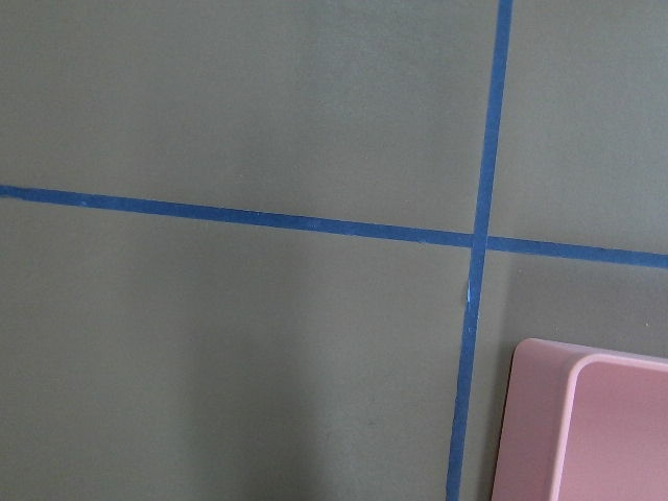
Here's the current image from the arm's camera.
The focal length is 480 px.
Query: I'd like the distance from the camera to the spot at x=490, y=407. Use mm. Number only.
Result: 348
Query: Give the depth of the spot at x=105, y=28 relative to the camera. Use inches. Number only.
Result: 13.9
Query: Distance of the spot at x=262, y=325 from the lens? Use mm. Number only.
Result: 349
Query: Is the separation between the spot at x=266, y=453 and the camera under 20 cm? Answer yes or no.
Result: no
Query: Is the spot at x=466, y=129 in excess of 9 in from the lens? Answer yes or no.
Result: yes
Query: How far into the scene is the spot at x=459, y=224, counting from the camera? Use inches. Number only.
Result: 13.7
